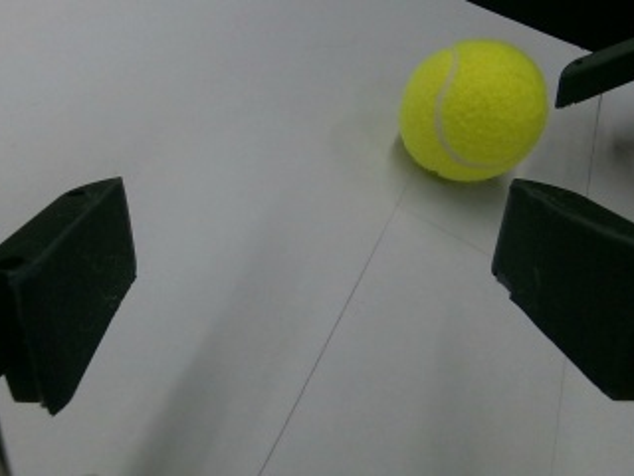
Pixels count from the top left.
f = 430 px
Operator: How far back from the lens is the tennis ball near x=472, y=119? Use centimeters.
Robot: 18.2 cm.
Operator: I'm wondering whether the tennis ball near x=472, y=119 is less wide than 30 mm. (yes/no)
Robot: No.
